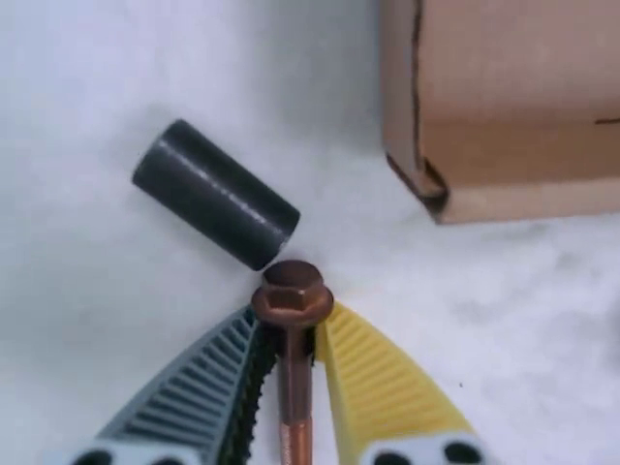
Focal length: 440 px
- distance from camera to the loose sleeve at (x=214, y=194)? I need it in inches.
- That's 4.0 inches.
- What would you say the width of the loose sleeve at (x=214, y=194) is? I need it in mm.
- My estimate is 19 millimeters.
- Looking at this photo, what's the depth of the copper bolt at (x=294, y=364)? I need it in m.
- Estimated at 0.117 meters.
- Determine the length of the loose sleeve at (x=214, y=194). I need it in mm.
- 37 millimeters end to end.
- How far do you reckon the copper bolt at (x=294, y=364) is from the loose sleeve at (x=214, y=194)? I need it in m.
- The distance is about 0.050 meters.
